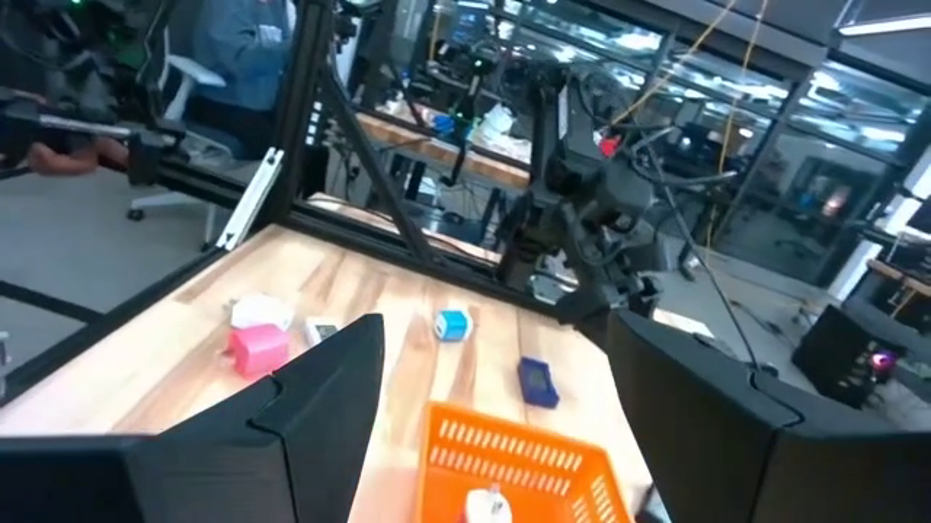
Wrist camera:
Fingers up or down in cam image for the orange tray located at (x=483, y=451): down
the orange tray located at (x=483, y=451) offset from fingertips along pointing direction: 20 cm
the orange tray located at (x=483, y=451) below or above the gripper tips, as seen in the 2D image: below
